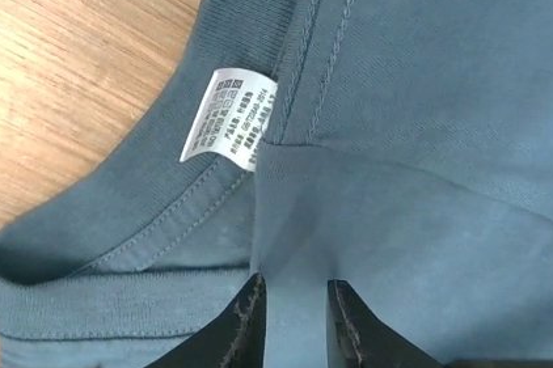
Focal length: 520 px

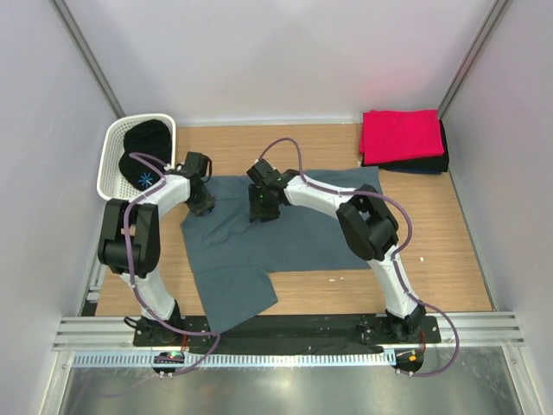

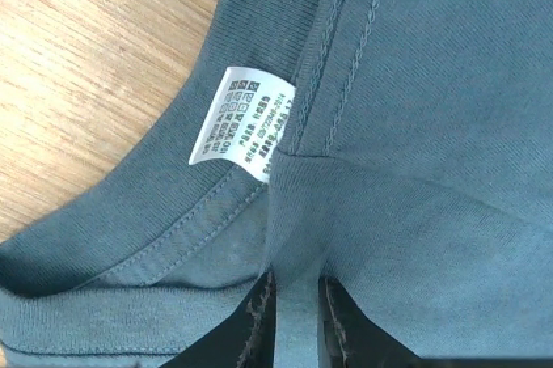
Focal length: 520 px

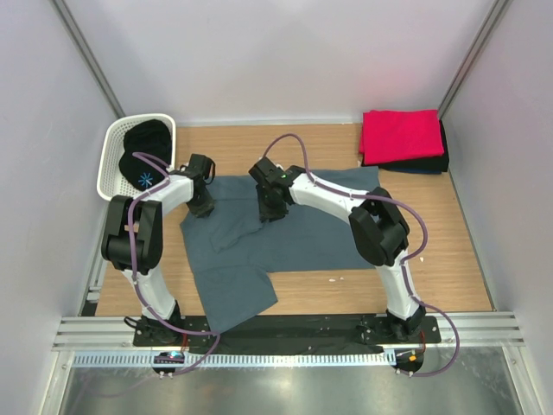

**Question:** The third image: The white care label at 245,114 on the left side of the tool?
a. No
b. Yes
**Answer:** b

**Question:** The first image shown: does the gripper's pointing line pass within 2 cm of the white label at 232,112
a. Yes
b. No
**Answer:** b

